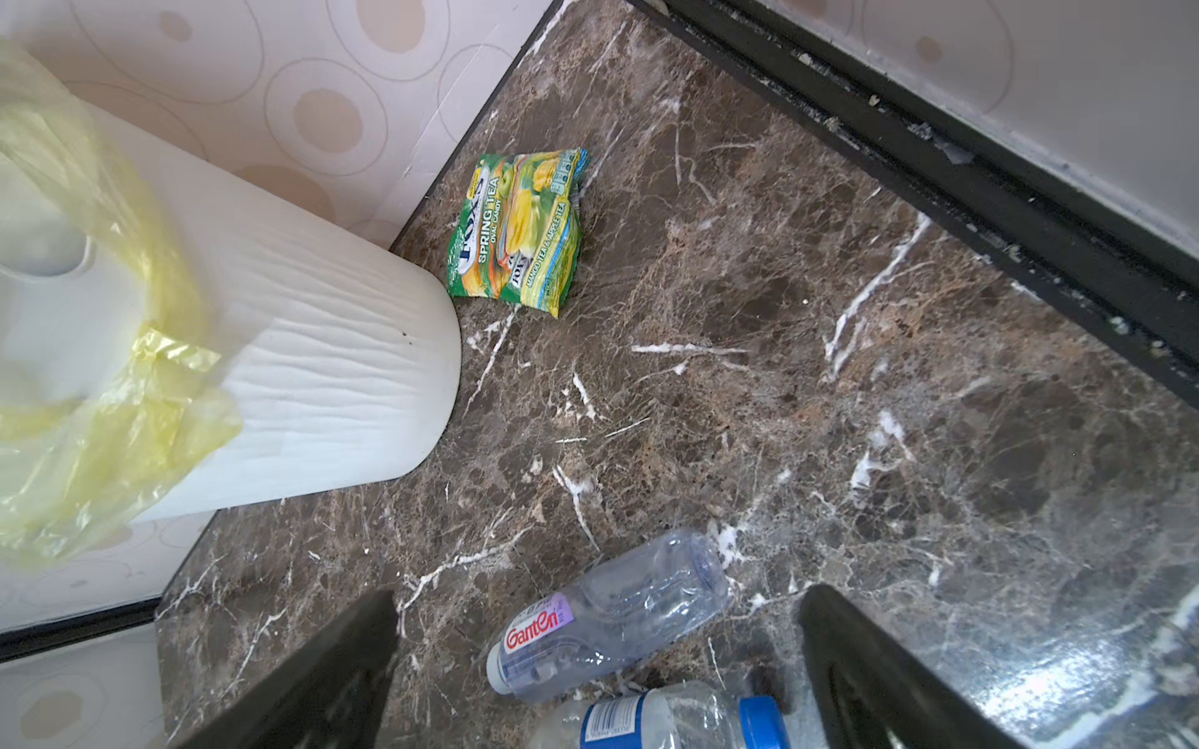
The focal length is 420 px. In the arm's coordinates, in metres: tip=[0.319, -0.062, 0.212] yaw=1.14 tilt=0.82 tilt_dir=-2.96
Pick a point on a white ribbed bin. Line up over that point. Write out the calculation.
White ribbed bin: at (335, 321)
Going straight down, the gripper lands at: (760, 506)
Gap right in the picture ≈ -0.258 m
Gap up in the picture ≈ 0.118 m
Picture right, in the arm's axes = (cos(yaw), sin(yaw)) = (cos(1.14), sin(1.14)) = (0.418, 0.909)
Picture up, in the arm's axes = (-sin(yaw), cos(yaw)) = (-0.909, 0.418)
Move = gap right × picture right + gap up × picture up = -0.258 × (0.418, 0.909) + 0.118 × (-0.909, 0.418) = (-0.215, -0.185) m
New position = tip + move = (0.319, -0.062) + (-0.215, -0.185) = (0.104, -0.247) m
Length of the move = √((-0.215)² + (-0.185)²) = 0.284 m
Lined up already (within 0.02 m)? 0.284 ≥ 0.02, so no
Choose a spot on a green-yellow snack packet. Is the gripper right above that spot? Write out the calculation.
Green-yellow snack packet: at (514, 248)
Going straight down, the gripper lands at: (760, 506)
Gap right in the picture ≈ -0.175 m
Gap up in the picture ≈ 0.187 m
Picture right, in the arm's axes = (cos(yaw), sin(yaw)) = (cos(1.14), sin(1.14)) = (0.418, 0.909)
Picture up, in the arm's axes = (-sin(yaw), cos(yaw)) = (-0.909, 0.418)
Move = gap right × picture right + gap up × picture up = -0.175 × (0.418, 0.909) + 0.187 × (-0.909, 0.418) = (-0.243, -0.081) m
New position = tip + move = (0.319, -0.062) + (-0.243, -0.081) = (0.076, -0.143) m
Length of the move = √((-0.243)² + (-0.081)²) = 0.256 m
Lined up (within 0.02 m)? 0.256 ≥ 0.02, so no
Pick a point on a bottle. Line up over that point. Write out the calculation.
Bottle: at (651, 594)
Going straight down, the gripper lands at: (760, 506)
Gap right in the picture ≈ -0.053 m
Gap up in the picture ≈ -0.044 m
Picture right, in the arm's axes = (cos(yaw), sin(yaw)) = (cos(1.14), sin(1.14)) = (0.418, 0.909)
Picture up, in the arm's axes = (-sin(yaw), cos(yaw)) = (-0.909, 0.418)
Move = gap right × picture right + gap up × picture up = -0.053 × (0.418, 0.909) + (-0.044) × (-0.909, 0.418) = (0.018, -0.067) m
New position = tip + move = (0.319, -0.062) + (0.018, -0.067) = (0.337, -0.129) m
Length of the move = √(0.018² + (-0.067)²) = 0.069 m
Lined up already (within 0.02 m)? 0.069 ≥ 0.02, so no
